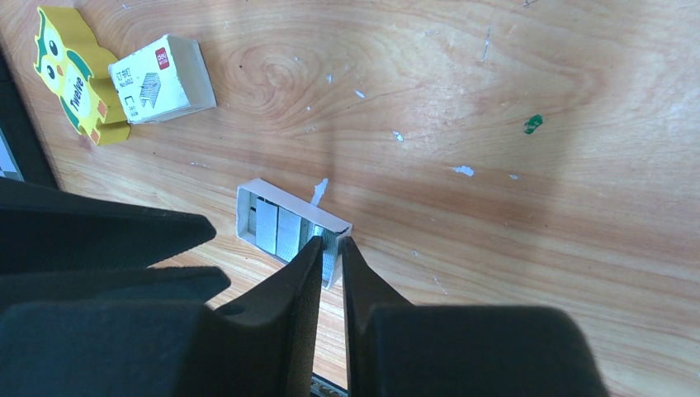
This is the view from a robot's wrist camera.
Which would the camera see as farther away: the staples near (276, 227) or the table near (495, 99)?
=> staples
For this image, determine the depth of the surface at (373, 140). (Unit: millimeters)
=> 135
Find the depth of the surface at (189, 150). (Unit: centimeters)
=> 19.8
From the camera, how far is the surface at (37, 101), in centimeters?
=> 27.9
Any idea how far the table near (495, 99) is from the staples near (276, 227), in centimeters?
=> 10.5
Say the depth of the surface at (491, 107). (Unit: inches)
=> 4.3
